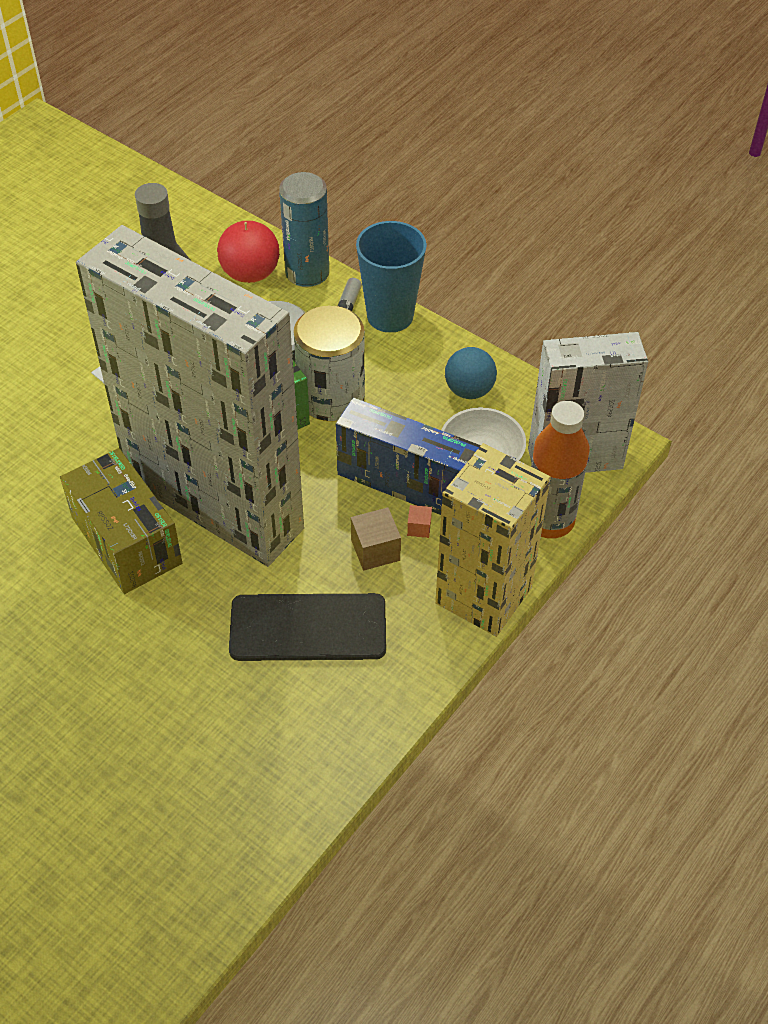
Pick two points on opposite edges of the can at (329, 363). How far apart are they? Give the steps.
Physical span ≈ 12.4 cm
Endpoints: (329, 306), (329, 420)
Span in pixels = 420 - 306 = 114 px
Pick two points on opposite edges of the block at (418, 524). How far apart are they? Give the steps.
Physical span ≈ 3.2 cm
Endpoints: (418, 536), (420, 506)
Span in pixels = sqrt((420 - 418)^2 + (536 - 506)^2) = 30 px
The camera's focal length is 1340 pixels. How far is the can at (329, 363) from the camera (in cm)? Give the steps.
Distance from the camera = focal length * physical span / span in pixels = 1340 * 12.4 / 114 = 145.8 cm
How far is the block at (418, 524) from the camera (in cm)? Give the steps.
Distance from the camera = focal length * physical span / span in pixels = 1340 * 3.2 / 30 = 142.9 cm
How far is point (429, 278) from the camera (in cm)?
289.0
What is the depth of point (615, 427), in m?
1.373
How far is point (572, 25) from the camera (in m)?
3.460
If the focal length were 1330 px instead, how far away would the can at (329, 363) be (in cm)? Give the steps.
Distance from the camera = focal length * physical span / span in pixels = 1330 * 12.4 / 114 = 144.7 cm
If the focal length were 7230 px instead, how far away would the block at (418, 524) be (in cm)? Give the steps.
Distance from the camera = focal length * physical span / span in pixels = 7230 * 3.2 / 30 = 771.2 cm
